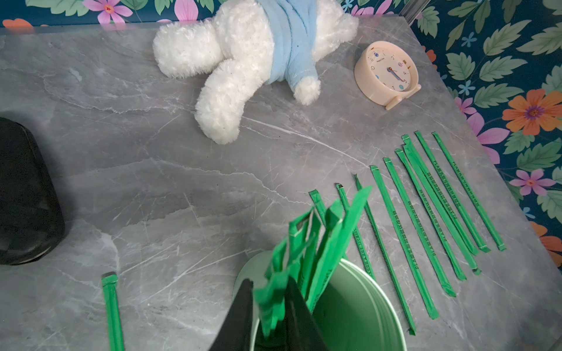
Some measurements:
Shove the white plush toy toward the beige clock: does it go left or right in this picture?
right
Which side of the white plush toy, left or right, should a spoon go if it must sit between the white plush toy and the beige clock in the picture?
right
